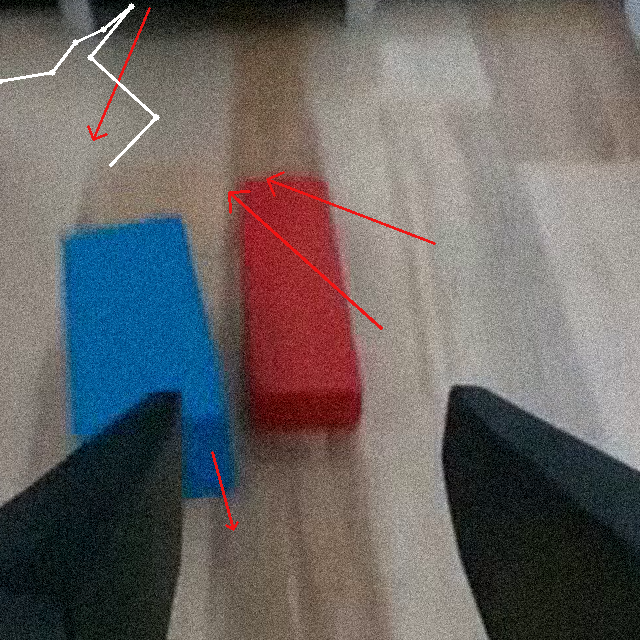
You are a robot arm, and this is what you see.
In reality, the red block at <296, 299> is 25 millimeters wide.
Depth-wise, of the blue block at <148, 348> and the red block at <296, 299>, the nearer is the blue block.
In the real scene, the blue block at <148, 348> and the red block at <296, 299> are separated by 45 millimeters, point to point.
